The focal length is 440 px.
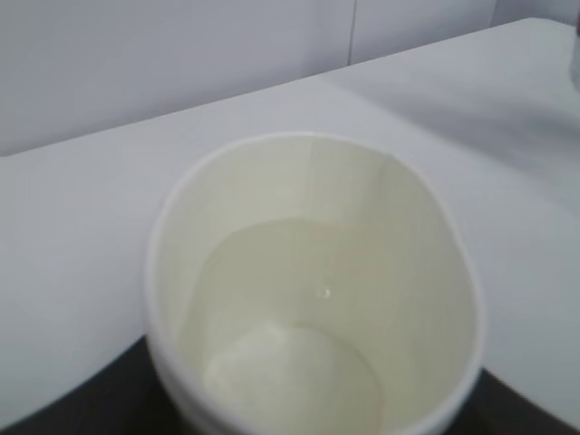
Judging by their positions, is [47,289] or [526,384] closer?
[526,384]

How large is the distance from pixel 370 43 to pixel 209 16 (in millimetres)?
199

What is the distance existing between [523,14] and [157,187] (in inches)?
24.51

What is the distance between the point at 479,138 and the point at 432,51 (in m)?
0.198

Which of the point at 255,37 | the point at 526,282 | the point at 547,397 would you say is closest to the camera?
the point at 547,397

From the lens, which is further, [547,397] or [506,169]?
[506,169]

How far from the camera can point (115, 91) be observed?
0.319m

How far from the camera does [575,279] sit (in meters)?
0.230

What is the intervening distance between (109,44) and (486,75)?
0.355m

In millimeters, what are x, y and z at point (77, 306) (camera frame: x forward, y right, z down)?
(199, -94, 46)

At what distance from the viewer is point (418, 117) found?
1.217 ft

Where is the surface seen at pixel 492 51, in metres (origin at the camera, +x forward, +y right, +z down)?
(0.515, 0.232, -0.174)

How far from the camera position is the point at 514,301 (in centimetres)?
21.6

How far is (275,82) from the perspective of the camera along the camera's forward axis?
415 mm

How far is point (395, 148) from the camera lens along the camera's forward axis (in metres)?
0.328

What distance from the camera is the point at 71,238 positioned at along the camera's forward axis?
23.3 cm

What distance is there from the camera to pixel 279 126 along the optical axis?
1.129ft

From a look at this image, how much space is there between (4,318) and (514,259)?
0.807ft

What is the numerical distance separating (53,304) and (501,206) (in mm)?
252

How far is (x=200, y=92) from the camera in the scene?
36.6 cm

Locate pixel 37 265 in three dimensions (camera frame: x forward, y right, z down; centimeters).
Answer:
(21.7, -12.2, 3.0)

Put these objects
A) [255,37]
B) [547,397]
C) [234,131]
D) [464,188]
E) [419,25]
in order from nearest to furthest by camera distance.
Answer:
[547,397] → [464,188] → [234,131] → [255,37] → [419,25]

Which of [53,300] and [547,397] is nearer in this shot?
[547,397]
